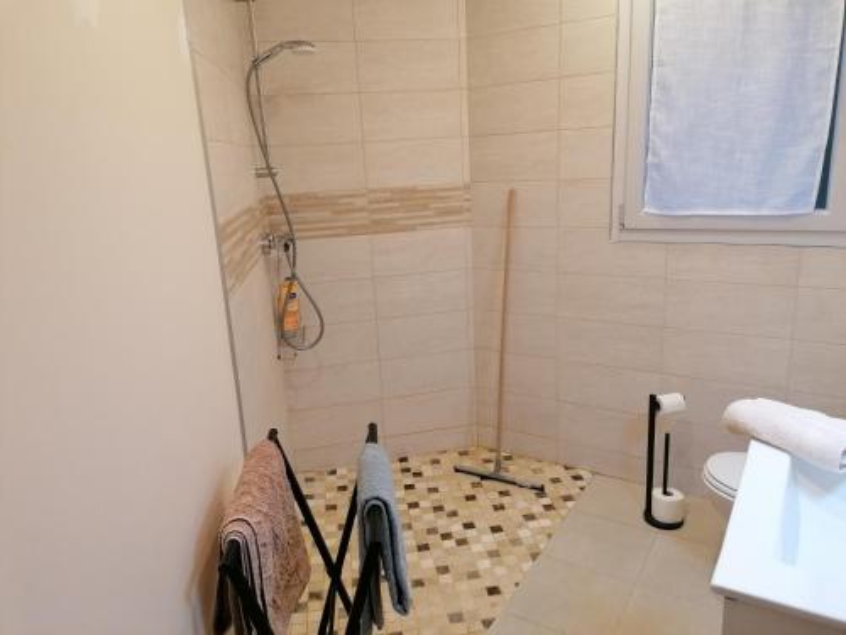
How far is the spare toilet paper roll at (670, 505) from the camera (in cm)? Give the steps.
Opposite edges: (669, 487), (669, 523)
True span ≈ 14.7 cm
Span in pixels = 523 - 487 = 36 px
Focal length ≈ 590 px
Distance = focal length * true span / span in pixels = 590 * 14.7 / 36 = 240.9 cm
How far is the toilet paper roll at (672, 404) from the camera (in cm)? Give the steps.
Opposite edges: (656, 400), (685, 401)
True span ≈ 11.4 cm
Span in pixels = sqrt((685 - 656)^2 + (401 - 400)^2) = 29 px
Distance = focal length * true span / span in pixels = 590 * 11.4 / 29 = 231.9 cm
